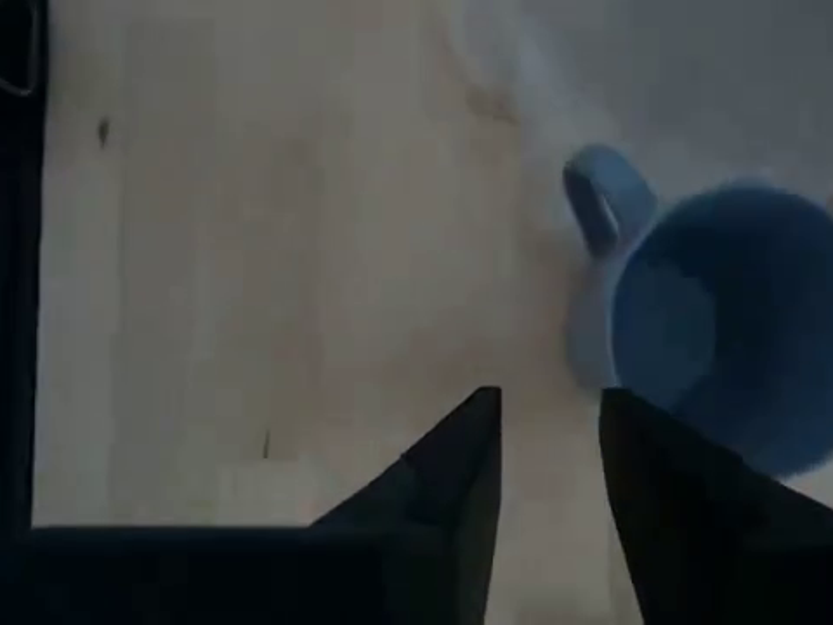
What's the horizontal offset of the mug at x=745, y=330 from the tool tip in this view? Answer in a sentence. To be in line with the mug at x=745, y=330, the fingertips should slide 9.4 cm right.
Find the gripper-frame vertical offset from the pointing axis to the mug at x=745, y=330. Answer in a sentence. The TCP, moving up or down in the tool frame to center on the mug at x=745, y=330, needs to go 3.4 cm down.
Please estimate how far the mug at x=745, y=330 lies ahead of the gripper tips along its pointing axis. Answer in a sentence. Projected onto the approach axis, the distance from the fingertips to the mug at x=745, y=330 comes to 12.3 cm.
